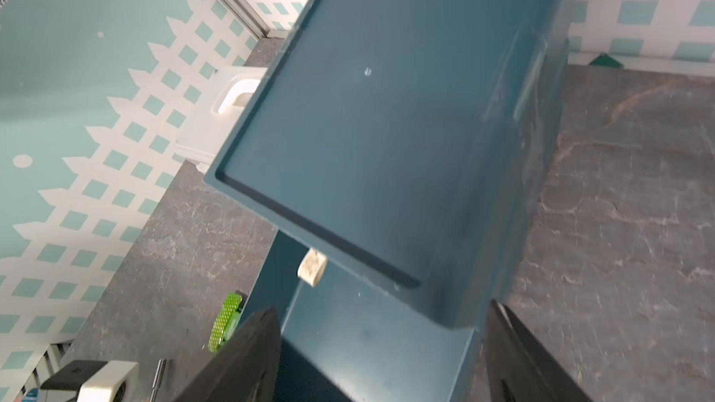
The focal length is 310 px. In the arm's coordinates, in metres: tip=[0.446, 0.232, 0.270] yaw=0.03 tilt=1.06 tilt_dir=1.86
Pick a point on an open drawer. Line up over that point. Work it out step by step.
Open drawer: pixel (371, 346)
Where the gripper would land: (485, 351)
Offset right in the picture ≈ -0.087 m
Offset up in the picture ≈ 0.003 m
Picture right, in the arm's axes = (cos(yaw), sin(yaw)) = (cos(0.03), sin(0.03)) = (1.000, 0.030)
Picture up, in the arm's axes = (-sin(yaw), cos(yaw)) = (-0.030, 1.000)
Move = offset right × picture right + offset up × picture up = -0.087 × (1.000, 0.030) + 0.003 × (-0.030, 1.000) = (-0.087, 0.000) m
Target = tip + move = (0.446, 0.232) + (-0.087, 0.000) = (0.359, 0.232) m
Distance to move = √((-0.087)² + 0.000²) = 0.087 m
Lined up before moving (within 0.02 m)? 0.087 ≥ 0.02, so no
